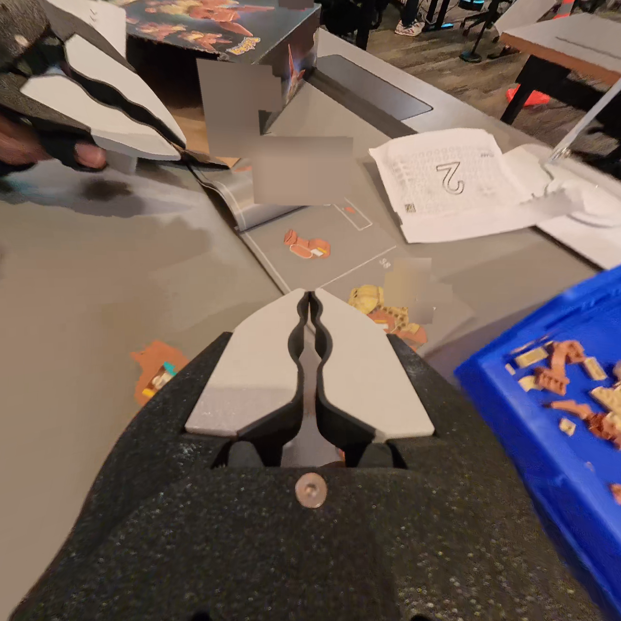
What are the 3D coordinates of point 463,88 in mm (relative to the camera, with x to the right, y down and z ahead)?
(1501, -2174, 2548)

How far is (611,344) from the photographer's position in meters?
0.21

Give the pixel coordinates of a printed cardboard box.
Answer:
[218,30]

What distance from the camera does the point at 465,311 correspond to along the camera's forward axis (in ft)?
0.73

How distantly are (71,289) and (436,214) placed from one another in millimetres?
348

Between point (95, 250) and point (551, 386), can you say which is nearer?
point (551, 386)

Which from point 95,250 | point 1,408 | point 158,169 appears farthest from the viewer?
point 158,169

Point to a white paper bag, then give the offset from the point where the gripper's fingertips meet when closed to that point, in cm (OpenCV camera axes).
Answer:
(453, 188), offset (16.5, -13.1, 15.5)

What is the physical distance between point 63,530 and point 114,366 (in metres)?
0.09

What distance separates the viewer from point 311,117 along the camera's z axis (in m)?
0.38

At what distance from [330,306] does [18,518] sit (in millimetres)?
204

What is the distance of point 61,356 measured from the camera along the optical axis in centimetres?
18.6

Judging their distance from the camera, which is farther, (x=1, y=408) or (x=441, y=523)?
(x=1, y=408)

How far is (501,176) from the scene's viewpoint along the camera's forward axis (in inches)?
12.28

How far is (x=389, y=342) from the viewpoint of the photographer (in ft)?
0.30

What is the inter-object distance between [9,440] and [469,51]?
14.905 feet

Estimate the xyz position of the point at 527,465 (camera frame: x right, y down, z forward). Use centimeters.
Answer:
(11.5, 8.2, 13.8)

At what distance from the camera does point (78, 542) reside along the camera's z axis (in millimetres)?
46

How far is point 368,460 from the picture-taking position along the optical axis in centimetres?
5.8
